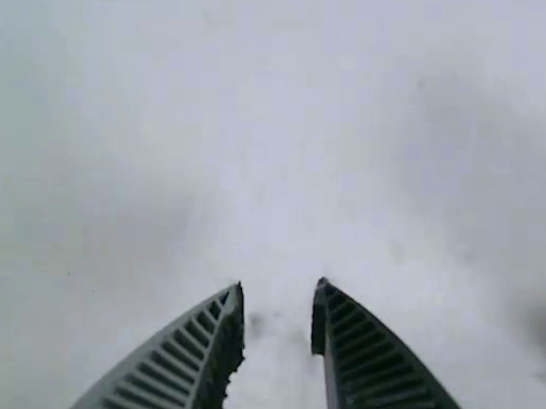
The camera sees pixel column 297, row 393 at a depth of 0.20 m.
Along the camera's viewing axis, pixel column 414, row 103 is 0.24 m out.
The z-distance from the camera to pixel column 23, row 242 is 0.22 m.
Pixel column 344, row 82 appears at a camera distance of 0.24 m.
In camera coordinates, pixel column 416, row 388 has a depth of 0.09 m.
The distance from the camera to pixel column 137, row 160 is 0.23 m.
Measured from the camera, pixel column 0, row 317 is 0.21 m away.
